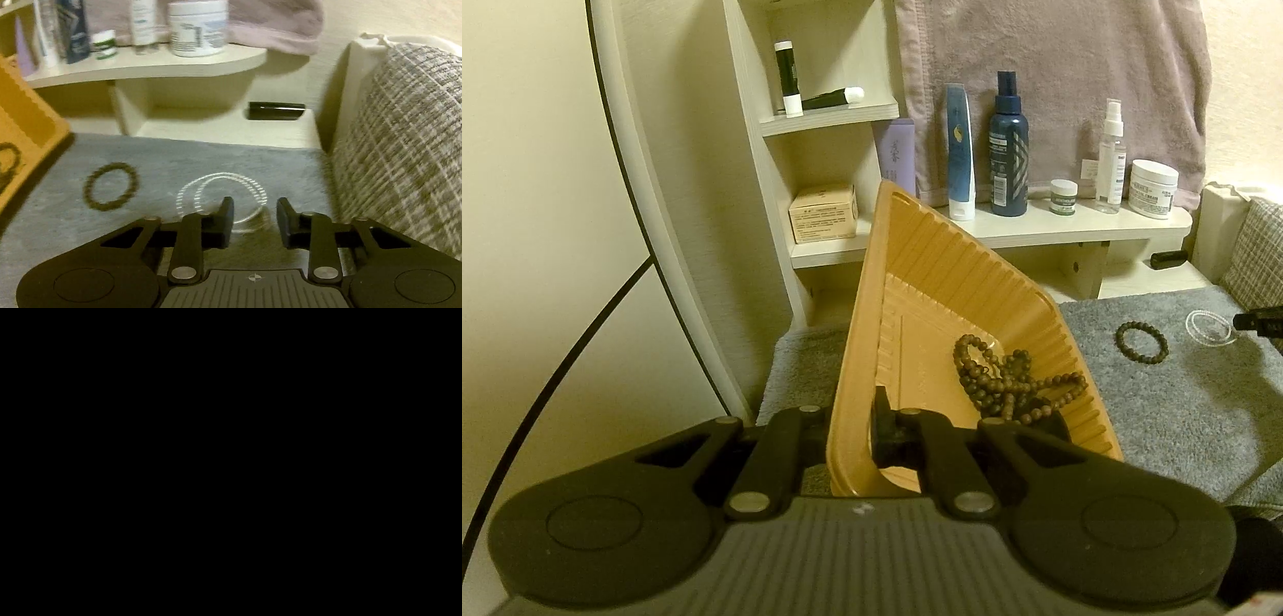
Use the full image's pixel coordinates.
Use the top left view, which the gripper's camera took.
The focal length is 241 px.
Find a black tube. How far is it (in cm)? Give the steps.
Location: (275, 110)
Opposite edges: (247, 111), (304, 111)
Size in the image = 304 - 247 = 57 px
Real size ≈ 7.9 cm
Depth = focal length · real size / size in the image = 241 · 7.9 / 57 = 33.4 cm
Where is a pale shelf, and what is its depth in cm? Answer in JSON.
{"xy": [151, 67], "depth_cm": 21.9}
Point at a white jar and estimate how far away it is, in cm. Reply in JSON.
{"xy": [199, 28], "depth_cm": 21.1}
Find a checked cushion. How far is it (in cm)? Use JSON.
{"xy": [417, 141], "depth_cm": 12.8}
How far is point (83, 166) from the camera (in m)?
0.232
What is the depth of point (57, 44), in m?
0.253
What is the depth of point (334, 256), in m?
0.063
